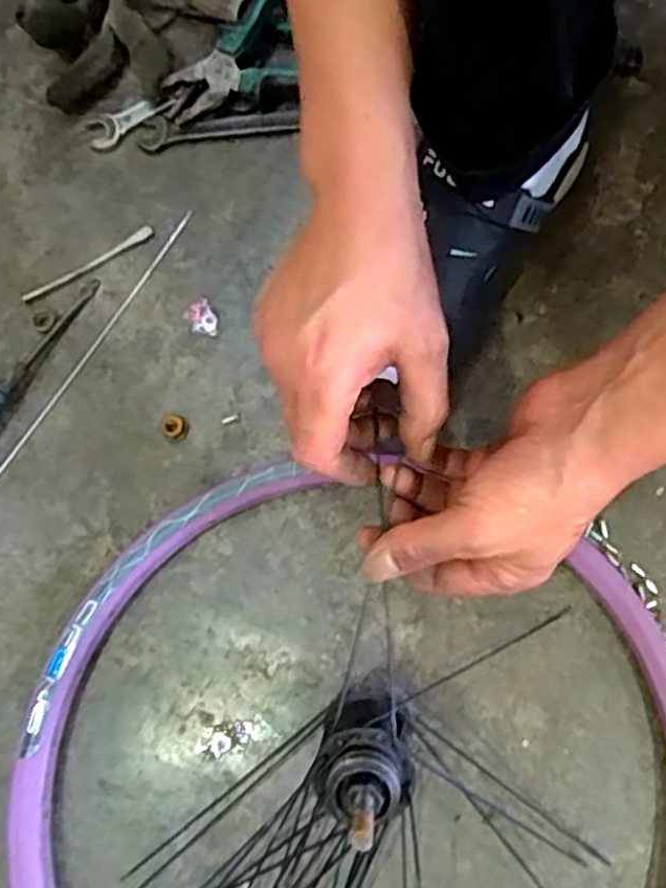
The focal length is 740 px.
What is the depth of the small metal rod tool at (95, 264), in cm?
54.0
